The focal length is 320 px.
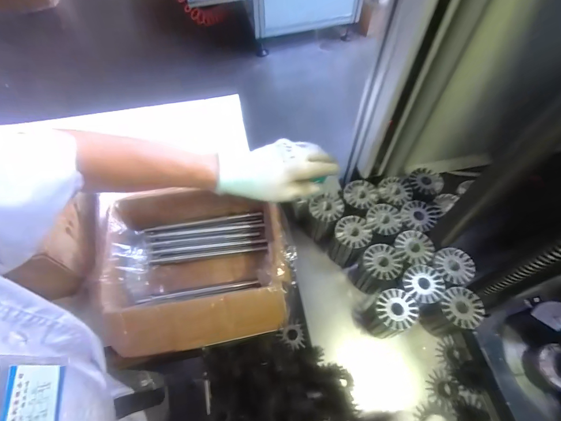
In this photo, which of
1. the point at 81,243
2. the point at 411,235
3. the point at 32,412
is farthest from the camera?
the point at 81,243

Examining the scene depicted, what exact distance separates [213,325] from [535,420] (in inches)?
17.36

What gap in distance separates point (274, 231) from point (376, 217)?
0.538 ft

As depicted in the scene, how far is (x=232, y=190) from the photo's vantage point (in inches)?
16.69

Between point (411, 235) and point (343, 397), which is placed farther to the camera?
point (411, 235)

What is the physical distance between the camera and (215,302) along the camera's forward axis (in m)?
0.495

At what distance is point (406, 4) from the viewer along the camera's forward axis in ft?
1.057

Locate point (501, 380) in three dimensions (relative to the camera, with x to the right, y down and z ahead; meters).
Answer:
(0.290, 0.224, 0.423)

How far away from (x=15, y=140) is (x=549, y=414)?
2.196 ft

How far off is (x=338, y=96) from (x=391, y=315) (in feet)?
5.961

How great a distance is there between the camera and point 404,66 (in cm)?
36.6

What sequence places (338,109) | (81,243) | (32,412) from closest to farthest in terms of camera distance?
(32,412) < (81,243) < (338,109)

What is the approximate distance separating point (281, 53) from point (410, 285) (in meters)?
2.094

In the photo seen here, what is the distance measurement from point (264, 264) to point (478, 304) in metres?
0.310

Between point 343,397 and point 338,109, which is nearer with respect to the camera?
point 343,397

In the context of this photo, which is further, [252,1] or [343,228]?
[252,1]

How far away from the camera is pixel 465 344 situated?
455 millimetres

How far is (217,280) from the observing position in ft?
2.078

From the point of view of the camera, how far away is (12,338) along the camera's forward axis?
0.248 meters

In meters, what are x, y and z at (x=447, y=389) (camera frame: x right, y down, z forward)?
(0.226, 0.242, 0.437)

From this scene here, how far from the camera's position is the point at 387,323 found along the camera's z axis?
0.417m

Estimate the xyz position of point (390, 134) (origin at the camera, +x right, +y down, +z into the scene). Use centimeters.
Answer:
(15.0, -10.3, 44.1)

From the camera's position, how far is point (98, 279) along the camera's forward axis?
0.503m
